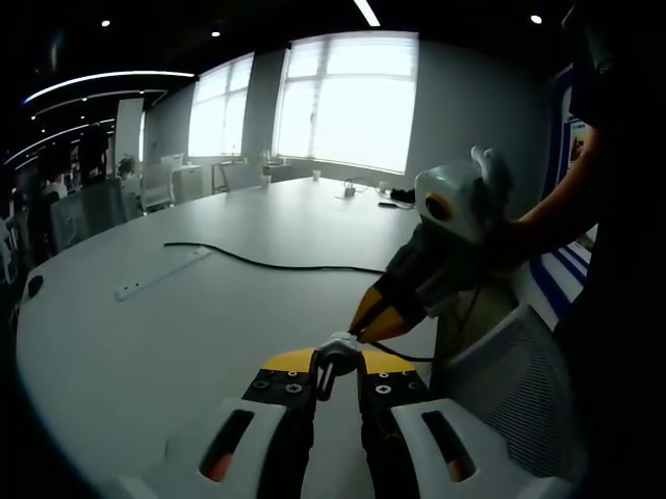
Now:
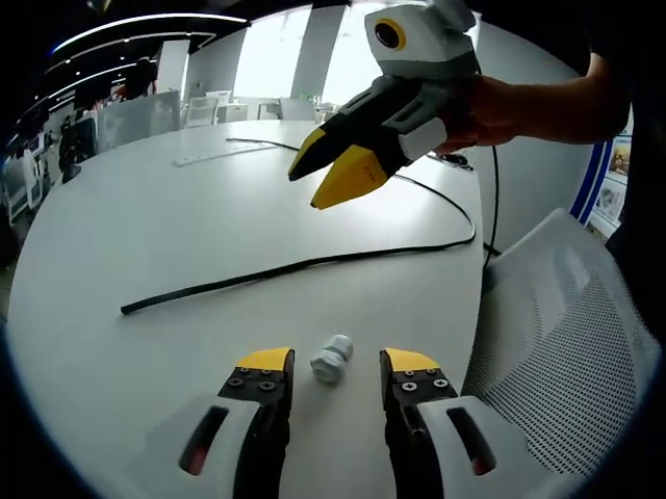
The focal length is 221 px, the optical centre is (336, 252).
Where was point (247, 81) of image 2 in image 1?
[199, 139]
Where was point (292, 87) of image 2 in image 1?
[242, 143]
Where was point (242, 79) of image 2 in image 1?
[195, 137]
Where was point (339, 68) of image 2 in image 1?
[285, 117]
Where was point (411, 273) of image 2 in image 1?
[339, 433]
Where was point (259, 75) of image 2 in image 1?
[210, 133]
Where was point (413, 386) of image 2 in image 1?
on the gripper
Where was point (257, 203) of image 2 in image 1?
[189, 366]
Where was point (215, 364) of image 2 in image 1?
out of view
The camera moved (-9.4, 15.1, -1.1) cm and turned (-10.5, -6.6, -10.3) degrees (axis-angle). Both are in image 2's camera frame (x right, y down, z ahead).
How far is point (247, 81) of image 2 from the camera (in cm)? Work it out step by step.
In image 1: (199, 139)
Lens distortion: too large to triangulate
Depth by eye: about 326.0 cm
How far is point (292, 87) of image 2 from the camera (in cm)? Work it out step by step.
In image 1: (242, 143)
Lens distortion: too large to triangulate
Depth by eye: about 282.8 cm
